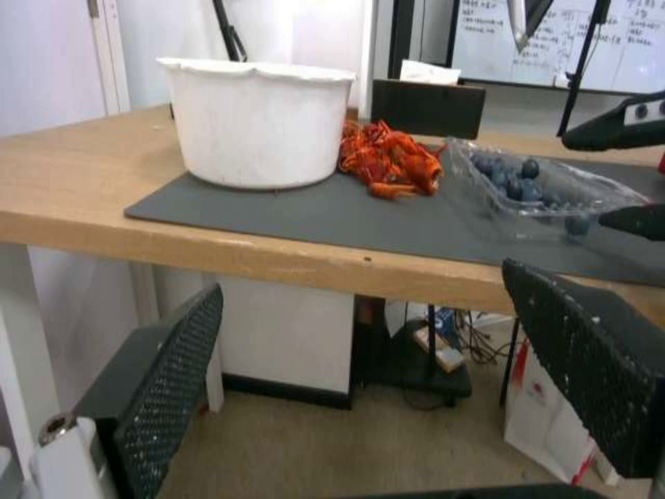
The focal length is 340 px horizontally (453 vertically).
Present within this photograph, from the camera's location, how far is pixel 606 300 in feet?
0.288

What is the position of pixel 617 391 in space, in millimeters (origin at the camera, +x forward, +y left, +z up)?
(75, -64, -23)

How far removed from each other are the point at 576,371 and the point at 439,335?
53.31 inches

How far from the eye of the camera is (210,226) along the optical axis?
27.8 cm

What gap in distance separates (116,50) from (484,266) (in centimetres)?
87.7

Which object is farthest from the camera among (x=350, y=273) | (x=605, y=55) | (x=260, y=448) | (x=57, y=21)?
(x=605, y=55)

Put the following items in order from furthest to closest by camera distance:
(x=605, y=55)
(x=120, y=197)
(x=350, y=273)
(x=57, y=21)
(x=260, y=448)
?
(x=605, y=55) > (x=260, y=448) > (x=57, y=21) > (x=120, y=197) > (x=350, y=273)

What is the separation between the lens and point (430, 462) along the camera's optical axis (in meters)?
1.050

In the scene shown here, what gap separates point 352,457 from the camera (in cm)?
105.1

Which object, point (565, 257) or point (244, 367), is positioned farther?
point (244, 367)

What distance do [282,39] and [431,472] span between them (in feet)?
3.334

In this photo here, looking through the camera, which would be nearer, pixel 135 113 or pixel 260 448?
pixel 135 113

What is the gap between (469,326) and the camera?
156.6 centimetres

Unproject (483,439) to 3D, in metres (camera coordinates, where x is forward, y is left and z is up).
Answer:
(1.126, -0.512, -0.473)

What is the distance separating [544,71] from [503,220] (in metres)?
2.489

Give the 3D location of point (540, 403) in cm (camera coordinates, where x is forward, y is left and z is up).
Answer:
(101.9, -63.8, -34.7)

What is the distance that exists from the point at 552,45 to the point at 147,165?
103.41 inches

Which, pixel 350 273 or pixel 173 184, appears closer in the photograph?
pixel 350 273

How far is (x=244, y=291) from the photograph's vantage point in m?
1.089

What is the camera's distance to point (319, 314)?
1.080 meters

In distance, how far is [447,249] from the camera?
10.93 inches

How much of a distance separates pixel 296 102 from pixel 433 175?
0.162m

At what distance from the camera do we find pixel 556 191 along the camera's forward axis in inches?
13.87
